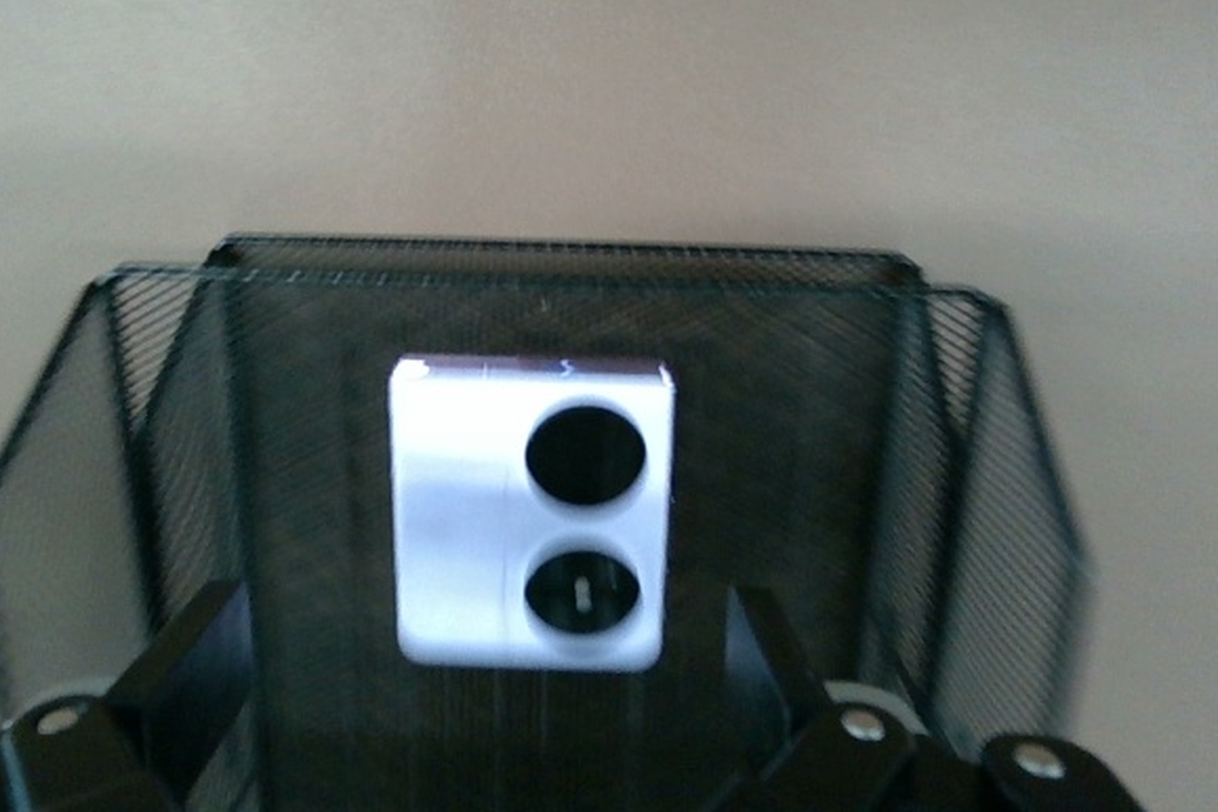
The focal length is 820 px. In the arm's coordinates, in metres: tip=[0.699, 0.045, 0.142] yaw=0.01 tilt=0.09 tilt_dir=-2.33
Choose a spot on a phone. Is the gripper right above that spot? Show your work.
Phone: at (529, 516)
Spot straight below the gripper: (520, 497)
Error right in the picture ≈ 0.002 m
Error up in the picture ≈ -0.005 m
Picture right, in the arm's axes = (cos(yaw), sin(yaw)) = (cos(0.01), sin(0.01)) = (1.000, 0.010)
Picture up, in the arm's axes = (-sin(yaw), cos(yaw)) = (-0.010, 1.000)
Move = error right × picture right + error up × picture up = 0.002 × (1.000, 0.010) + (-0.005) × (-0.010, 1.000) = (0.002, -0.005) m
Target = tip + move = (0.699, 0.045) + (0.002, -0.005) = (0.701, 0.040) m
Distance to move = √(0.002² + (-0.005)²) = 0.005 m
Lined up (within 0.02 m)? 0.005 < 0.02, so yes
